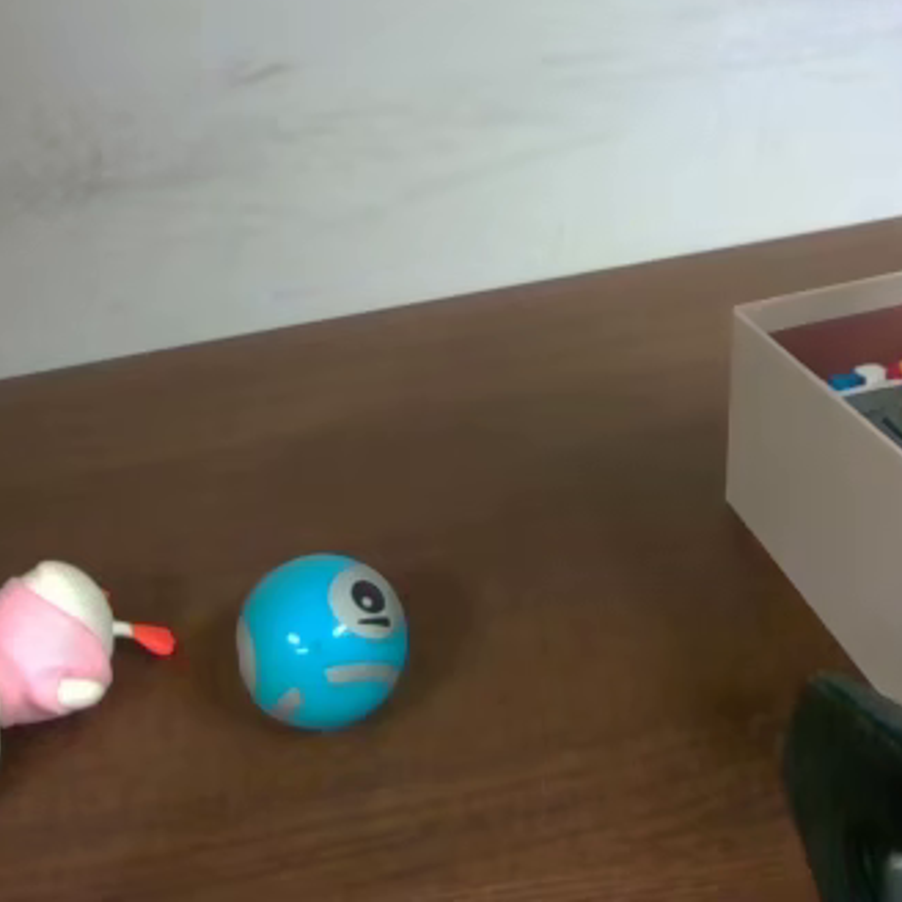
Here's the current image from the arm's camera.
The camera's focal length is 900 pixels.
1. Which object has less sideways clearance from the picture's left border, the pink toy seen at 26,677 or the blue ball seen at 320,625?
the pink toy
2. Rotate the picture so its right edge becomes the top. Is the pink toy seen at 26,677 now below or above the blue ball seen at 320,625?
below
